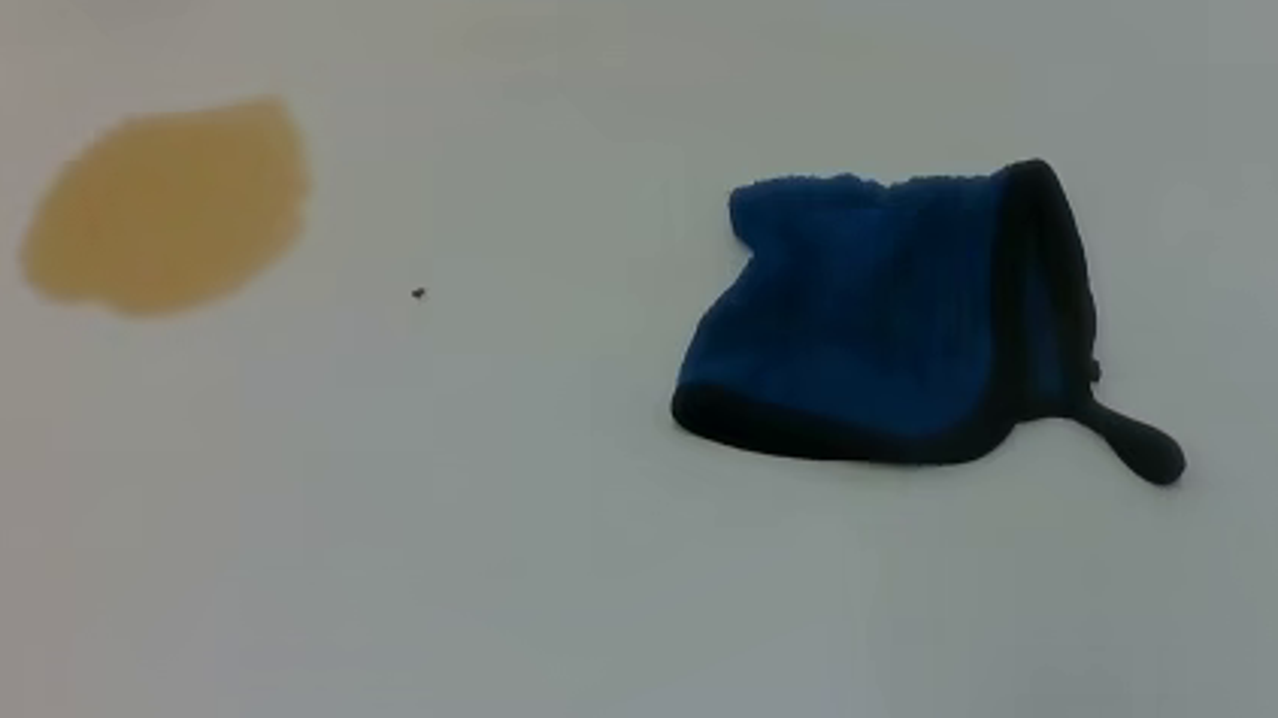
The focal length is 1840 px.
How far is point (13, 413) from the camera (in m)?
0.569
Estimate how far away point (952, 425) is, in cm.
55.8
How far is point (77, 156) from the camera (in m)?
0.625
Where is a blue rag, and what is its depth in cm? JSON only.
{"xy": [903, 319], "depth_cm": 58.0}
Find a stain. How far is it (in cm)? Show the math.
Location: (177, 204)
Endpoints: (28, 234), (306, 192)
Size in pixels = sqrt((306 - 28)^2 + (234 - 192)^2) = 281 px
Real size: about 9.0 cm
Distance from the camera = focal length * real size / size in pixels = 1840 * 9.0 / 281 = 58.9 cm
